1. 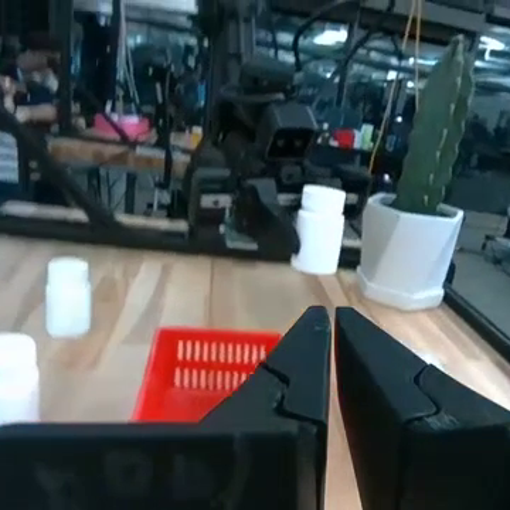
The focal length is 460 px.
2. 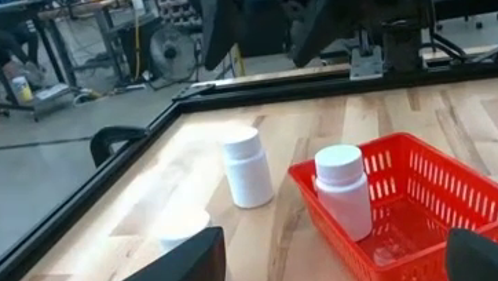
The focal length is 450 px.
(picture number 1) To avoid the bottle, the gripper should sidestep right.
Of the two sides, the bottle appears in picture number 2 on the right.
